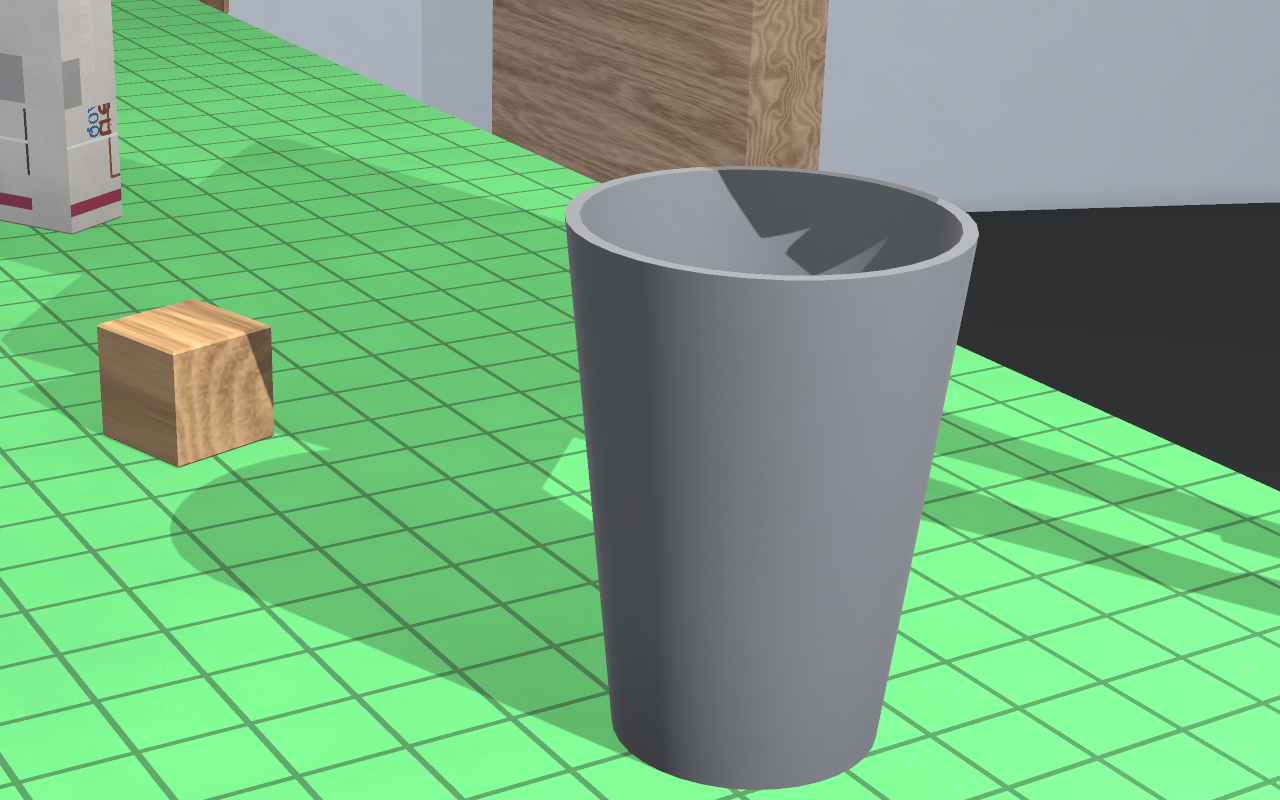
**depth of the block @ (186, 381)
Tell me briefly.**
Close to 0.590 meters.

**Judging from the image, how far is the cup @ (759, 452) from the block @ (186, 381)? Tell me briefly.**
approx 0.231 meters

**Tell which is farther away: the cup @ (759, 452) or the surface at (194, 221). Answer in a sentence.**
The surface at (194, 221) is deeper.

**Give me the depth of the surface at (1157, 472). Tell me briefly.**
0.616 meters from the camera.

**The surface at (116, 438) nearer to the lens than the surface at (1100, 795)? Yes or no?**
No

**In this picture, how far from the camera is the surface at (904, 491)? Tell me briefly.**
0.430 meters or so.

**Tell me if the surface at (710, 627) is beyond 0.2 meters from the camera. Yes or no?**
Yes

**distance from camera to the surface at (891, 254)? Tell me briefly.**
About 0.462 meters from the camera.

